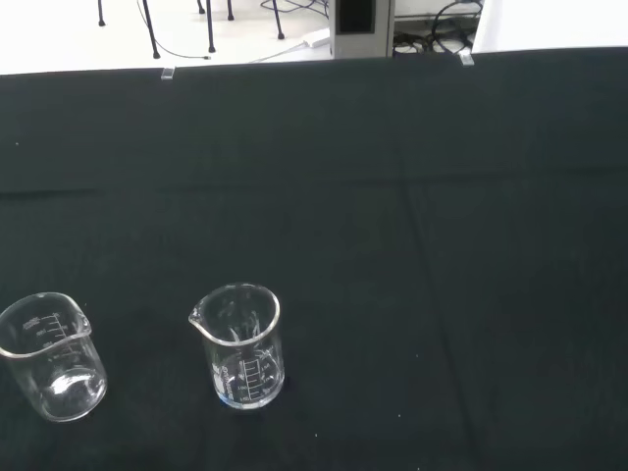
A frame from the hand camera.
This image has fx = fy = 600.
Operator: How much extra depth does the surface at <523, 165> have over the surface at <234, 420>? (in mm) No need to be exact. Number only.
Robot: 274
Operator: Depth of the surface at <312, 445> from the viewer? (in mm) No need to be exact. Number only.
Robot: 502
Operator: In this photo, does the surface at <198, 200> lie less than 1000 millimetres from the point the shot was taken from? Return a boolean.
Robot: True
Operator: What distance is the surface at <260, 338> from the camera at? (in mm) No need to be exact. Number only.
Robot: 470
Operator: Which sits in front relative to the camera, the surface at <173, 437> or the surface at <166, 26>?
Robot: surface at <173, 437>
